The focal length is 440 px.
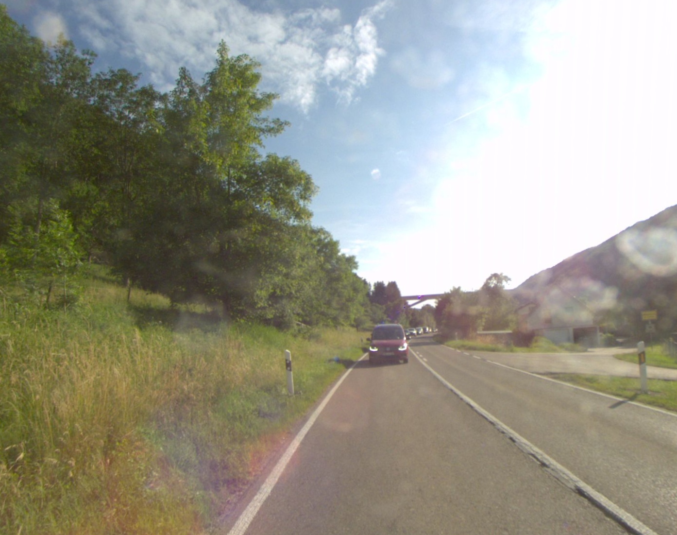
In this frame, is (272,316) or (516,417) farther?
(272,316)

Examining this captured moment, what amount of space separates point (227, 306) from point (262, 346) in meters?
3.66

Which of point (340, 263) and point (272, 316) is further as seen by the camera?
point (340, 263)

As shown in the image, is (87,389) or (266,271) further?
(266,271)

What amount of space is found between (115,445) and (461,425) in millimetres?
5112

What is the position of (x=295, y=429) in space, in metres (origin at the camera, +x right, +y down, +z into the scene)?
(-0.72, 2.75, 7.29)

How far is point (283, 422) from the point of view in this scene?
7.48 metres

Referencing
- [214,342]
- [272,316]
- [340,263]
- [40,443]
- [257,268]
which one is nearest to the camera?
[40,443]

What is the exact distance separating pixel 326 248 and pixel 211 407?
143 ft

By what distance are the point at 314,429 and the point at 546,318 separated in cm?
5967

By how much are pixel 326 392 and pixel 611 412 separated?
22.0ft

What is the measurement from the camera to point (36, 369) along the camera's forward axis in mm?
7354

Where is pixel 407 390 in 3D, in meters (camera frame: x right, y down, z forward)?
(1.84, 3.26, 11.27)

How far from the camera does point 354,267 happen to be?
2176 inches

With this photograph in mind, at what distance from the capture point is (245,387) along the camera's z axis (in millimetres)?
10462

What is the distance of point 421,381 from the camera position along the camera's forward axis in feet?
43.2

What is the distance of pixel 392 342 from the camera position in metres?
19.5

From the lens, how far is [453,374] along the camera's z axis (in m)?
14.6

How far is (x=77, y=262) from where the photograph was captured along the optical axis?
11594 millimetres

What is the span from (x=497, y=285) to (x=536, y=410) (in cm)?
4397

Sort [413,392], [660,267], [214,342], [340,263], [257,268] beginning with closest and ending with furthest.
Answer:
1. [413,392]
2. [214,342]
3. [257,268]
4. [340,263]
5. [660,267]

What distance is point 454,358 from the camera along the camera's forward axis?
69.7 feet

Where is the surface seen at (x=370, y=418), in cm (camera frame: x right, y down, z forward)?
(60, 282, 792)
